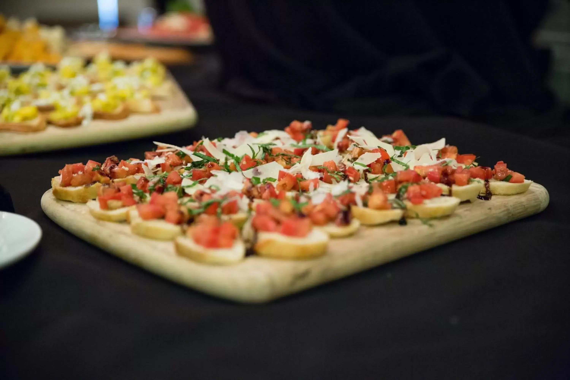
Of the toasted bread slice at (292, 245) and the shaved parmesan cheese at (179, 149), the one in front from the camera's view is the toasted bread slice.
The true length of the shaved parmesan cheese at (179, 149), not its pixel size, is 5 centimetres.
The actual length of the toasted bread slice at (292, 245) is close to 6 centimetres.
